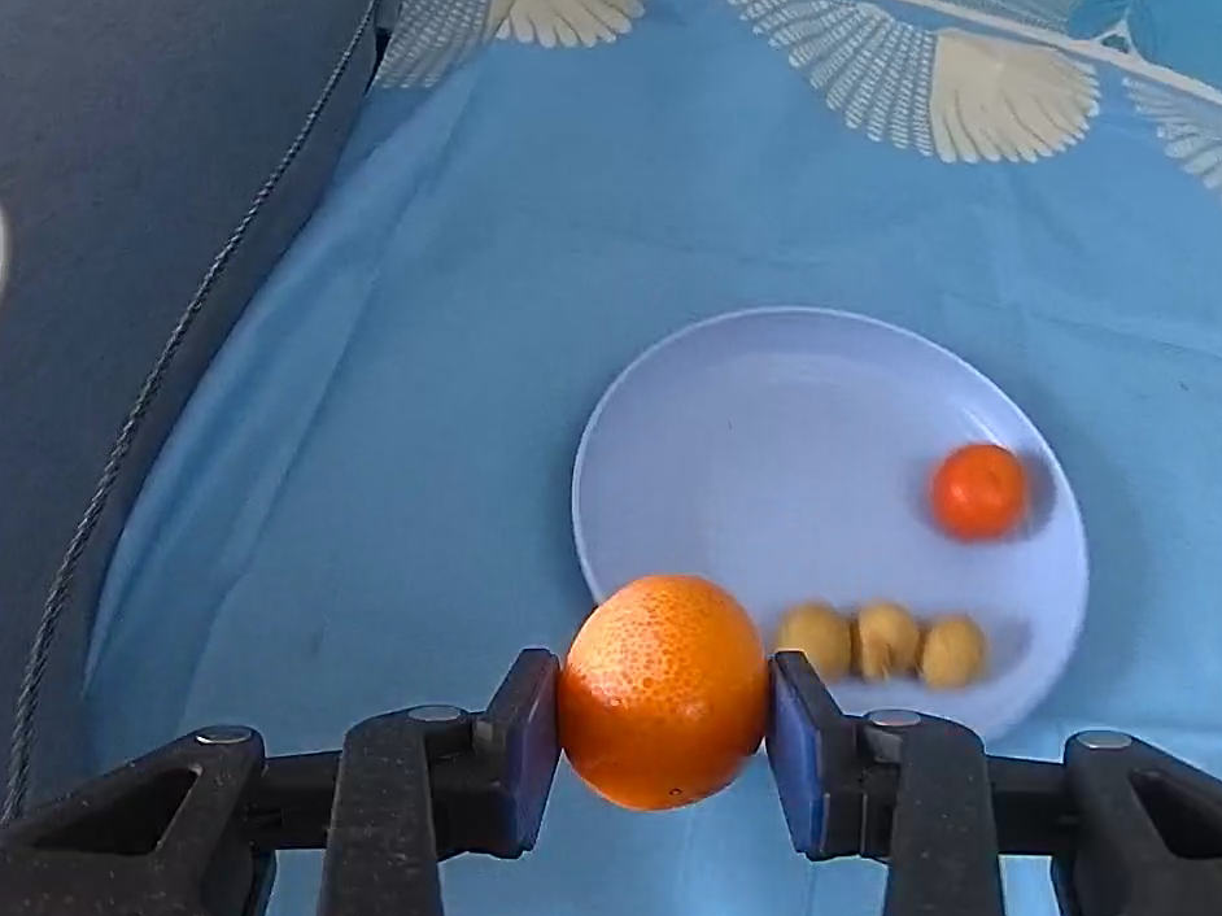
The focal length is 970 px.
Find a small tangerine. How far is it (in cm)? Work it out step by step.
Position in the image: (980, 488)
Edges: (981, 443), (981, 542)
Size in pixels = 542 - 443 = 99 px
Actual size ≈ 3.9 cm
Distance = focal length * actual size / size in pixels = 970 * 3.9 / 99 = 38.2 cm
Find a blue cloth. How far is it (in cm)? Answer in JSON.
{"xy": [435, 418], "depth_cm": 37.5}
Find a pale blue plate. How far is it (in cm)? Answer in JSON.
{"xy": [772, 404], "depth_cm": 39.1}
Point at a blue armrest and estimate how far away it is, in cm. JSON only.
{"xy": [46, 157], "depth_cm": 25.9}
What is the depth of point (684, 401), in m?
0.38
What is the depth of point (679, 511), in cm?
35.7
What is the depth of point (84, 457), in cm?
28.5
